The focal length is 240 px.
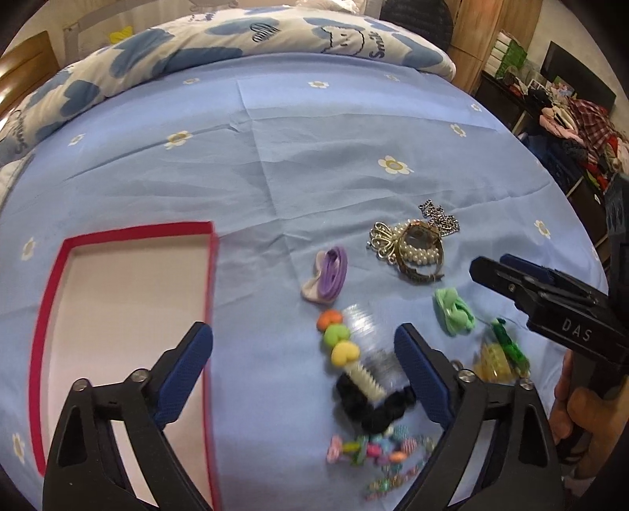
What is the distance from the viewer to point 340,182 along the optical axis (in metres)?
0.280

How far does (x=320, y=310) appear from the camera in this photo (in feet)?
0.653

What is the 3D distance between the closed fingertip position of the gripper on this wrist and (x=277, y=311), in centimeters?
6.9

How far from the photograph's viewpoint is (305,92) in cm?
41.4

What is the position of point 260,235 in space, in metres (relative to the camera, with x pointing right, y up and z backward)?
(-0.042, 0.022, -0.232)

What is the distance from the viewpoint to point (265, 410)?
152 millimetres

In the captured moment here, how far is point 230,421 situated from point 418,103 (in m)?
0.703

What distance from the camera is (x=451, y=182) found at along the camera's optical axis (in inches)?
12.28

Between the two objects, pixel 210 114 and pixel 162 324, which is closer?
pixel 162 324

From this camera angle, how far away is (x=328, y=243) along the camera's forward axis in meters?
0.235

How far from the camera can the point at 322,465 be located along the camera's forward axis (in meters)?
0.129

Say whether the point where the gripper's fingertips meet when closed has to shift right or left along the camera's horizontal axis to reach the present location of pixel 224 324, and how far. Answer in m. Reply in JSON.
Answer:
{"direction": "left", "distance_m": 0.064}

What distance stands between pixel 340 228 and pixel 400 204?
9.1 centimetres

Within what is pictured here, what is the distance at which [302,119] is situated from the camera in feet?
1.150

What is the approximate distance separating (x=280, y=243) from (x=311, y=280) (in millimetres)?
48

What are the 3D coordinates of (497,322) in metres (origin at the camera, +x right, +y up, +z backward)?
(0.186, -0.061, -0.170)

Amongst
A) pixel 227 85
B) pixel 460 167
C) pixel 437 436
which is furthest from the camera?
pixel 227 85

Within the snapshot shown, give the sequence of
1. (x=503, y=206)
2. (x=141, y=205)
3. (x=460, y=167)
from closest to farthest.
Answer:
(x=141, y=205) → (x=503, y=206) → (x=460, y=167)

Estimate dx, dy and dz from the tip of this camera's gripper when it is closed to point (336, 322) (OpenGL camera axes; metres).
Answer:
(0.026, -0.015, -0.052)

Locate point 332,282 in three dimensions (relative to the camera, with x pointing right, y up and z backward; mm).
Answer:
(24, -20, -199)

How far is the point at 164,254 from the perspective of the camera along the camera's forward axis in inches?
8.36

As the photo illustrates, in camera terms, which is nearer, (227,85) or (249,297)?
(249,297)

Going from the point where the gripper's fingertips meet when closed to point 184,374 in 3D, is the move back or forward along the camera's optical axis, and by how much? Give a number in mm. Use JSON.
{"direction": "back", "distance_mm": 50}

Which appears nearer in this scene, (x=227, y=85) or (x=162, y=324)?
(x=162, y=324)

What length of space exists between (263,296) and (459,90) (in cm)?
106.0

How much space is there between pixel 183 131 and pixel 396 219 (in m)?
0.346

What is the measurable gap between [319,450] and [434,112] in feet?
2.229
